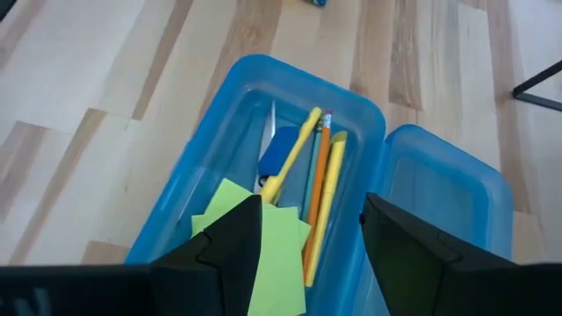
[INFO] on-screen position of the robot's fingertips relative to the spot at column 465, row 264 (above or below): above
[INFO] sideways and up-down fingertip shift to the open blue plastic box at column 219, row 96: left 0.062 m / up 0.022 m
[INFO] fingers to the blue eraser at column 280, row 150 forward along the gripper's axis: 0.134 m
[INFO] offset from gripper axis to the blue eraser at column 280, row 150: left 0.014 m / down 0.022 m
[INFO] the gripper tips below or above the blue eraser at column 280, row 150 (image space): below
